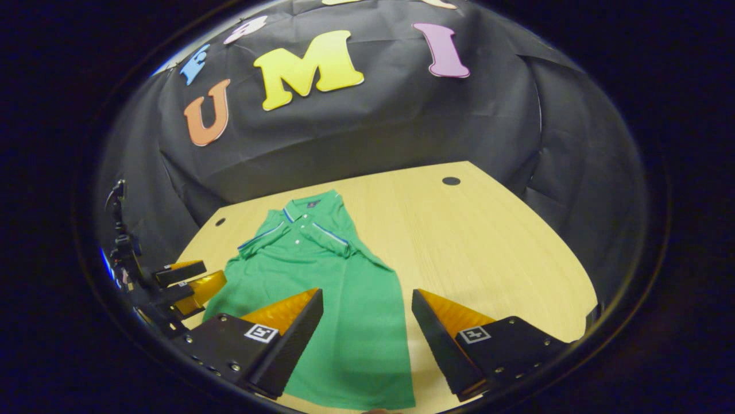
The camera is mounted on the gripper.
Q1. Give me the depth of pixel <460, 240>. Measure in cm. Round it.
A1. 31

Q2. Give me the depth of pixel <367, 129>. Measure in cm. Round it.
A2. 54

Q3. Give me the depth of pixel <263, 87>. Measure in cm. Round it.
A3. 42

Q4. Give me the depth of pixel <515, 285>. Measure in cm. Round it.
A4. 20

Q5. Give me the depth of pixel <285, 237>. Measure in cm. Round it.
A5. 42

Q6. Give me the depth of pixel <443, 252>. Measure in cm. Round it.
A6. 30

